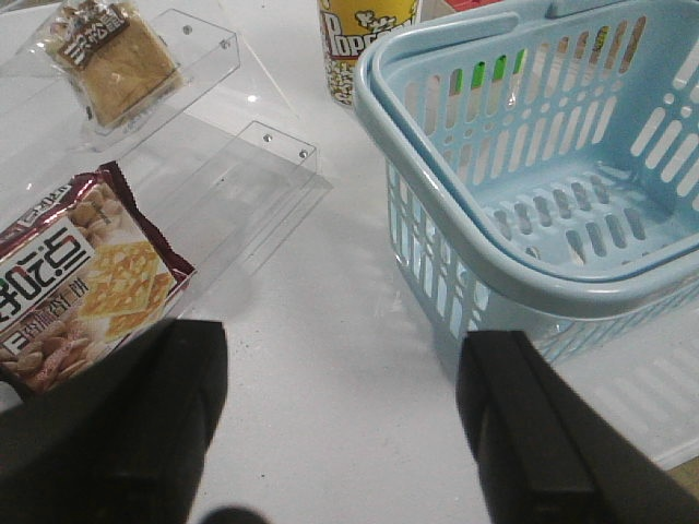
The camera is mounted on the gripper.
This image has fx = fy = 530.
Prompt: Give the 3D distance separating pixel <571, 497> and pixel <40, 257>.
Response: approximately 34.8 centimeters

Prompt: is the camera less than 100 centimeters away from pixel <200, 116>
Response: yes

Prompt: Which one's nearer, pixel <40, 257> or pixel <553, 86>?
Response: pixel <40, 257>

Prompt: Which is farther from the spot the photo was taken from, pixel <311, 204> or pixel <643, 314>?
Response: pixel <311, 204>

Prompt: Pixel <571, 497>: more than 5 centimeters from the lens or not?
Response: yes

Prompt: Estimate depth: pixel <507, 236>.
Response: approximately 48.1 centimeters

